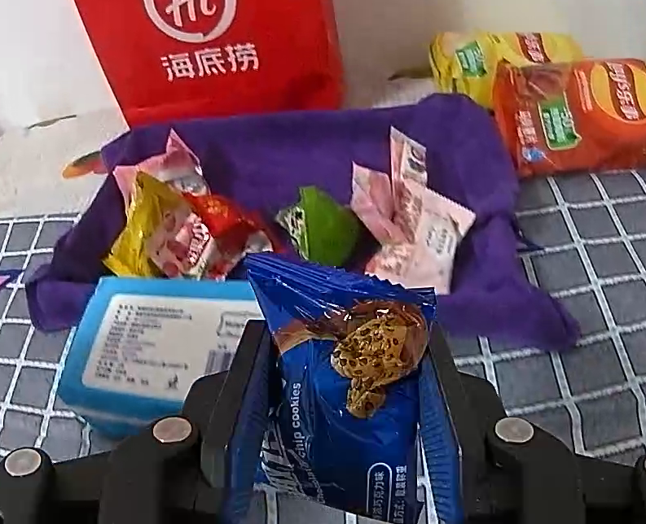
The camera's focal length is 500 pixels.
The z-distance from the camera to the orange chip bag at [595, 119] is 0.36 meters.
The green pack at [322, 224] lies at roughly 0.33 meters from the camera.
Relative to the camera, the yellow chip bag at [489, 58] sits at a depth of 0.43 meters.
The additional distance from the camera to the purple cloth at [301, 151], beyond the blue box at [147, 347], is 0.18 meters.
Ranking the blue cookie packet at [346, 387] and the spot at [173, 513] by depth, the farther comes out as the blue cookie packet at [346, 387].
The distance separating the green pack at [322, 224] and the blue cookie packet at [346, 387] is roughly 0.22 meters.
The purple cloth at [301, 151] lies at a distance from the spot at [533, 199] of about 0.21 meters.
